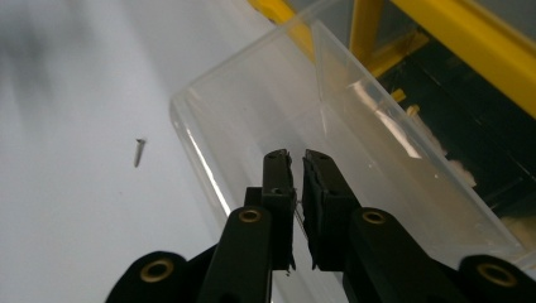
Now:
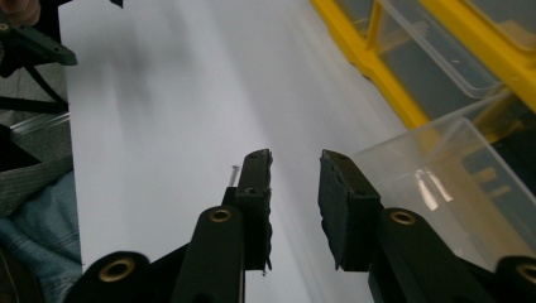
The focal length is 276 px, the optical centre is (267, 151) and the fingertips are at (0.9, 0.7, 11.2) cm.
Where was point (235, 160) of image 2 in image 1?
[141, 132]
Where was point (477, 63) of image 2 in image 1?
out of view
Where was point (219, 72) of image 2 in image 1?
[120, 43]
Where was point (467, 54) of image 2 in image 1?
out of view
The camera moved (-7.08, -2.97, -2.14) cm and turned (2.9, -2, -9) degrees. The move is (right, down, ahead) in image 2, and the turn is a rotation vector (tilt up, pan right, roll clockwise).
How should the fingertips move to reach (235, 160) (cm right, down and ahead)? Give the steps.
In image 1: (141, 132)
Lens distortion: small
With the camera's turn undone = (141, 132) rotated by (-2.9, 2, 9) degrees = (156, 128)
Disparity in x = 156 - 235 = -79 px
Pixels from centre = 156 - 267 = -111 px
Depth = (focal length * move right - pixels from centre * move ahead) / disparity = (276 * (-7.08) - (-111) * (-2.14)) / (-79) = (-1954.08 - 237.54) / (-79) = -2191.62 / (-79) = 27.7 cm
Right of the camera = (x - centre x) * depth / focal length = (235 - 267) * 27.7 / 276 = -3.2 cm
Down from the camera = (y - centre y) * depth / focal length = (160 - 151) * 27.7 / 276 = 0.9 cm
From the fingertips = (right, down, depth) - fingertips = (-3.2, 0.9, 27.7) - (0.9, 0.7, 11.2) = (-4.1, 0.2, 16.5) cm
Would closing now pinch that exact spot? no
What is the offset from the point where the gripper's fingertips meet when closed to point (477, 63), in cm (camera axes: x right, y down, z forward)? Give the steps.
In image 1: out of view, so can't triangulate
Estimated depth: about 15.5 cm
Right of the camera = (x - centre x) * depth / focal length = (477 - 267) * 15.5 / 276 = 11.8 cm
Down from the camera = (y - centre y) * depth / focal length = (63 - 151) * 15.5 / 276 = -4.9 cm
From the fingertips = (right, down, depth) - fingertips = (11.8, -4.9, 15.5) - (0.9, 0.7, 11.2) = (10.9, -5.6, 4.3) cm
Would closing now pinch that exact spot? no
